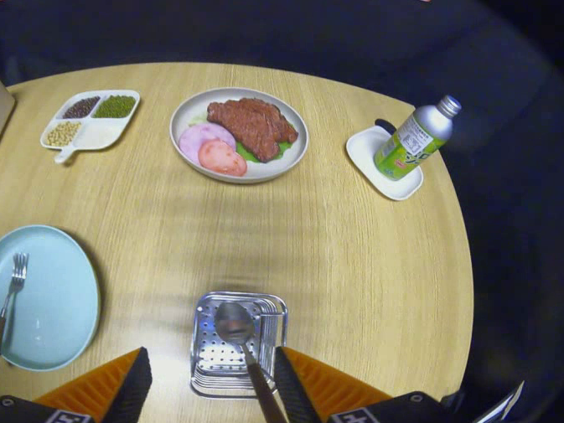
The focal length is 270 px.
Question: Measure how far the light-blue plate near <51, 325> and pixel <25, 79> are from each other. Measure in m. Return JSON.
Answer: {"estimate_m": 0.83}

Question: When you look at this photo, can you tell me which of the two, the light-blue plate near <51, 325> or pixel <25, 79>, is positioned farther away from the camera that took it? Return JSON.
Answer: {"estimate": "pixel <25, 79>"}

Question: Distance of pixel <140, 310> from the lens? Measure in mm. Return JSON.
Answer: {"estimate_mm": 257}

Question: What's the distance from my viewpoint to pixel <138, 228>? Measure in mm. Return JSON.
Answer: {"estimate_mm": 300}

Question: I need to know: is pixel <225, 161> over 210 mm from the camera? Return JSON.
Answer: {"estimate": true}

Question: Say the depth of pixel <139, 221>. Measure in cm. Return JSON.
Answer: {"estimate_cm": 30}

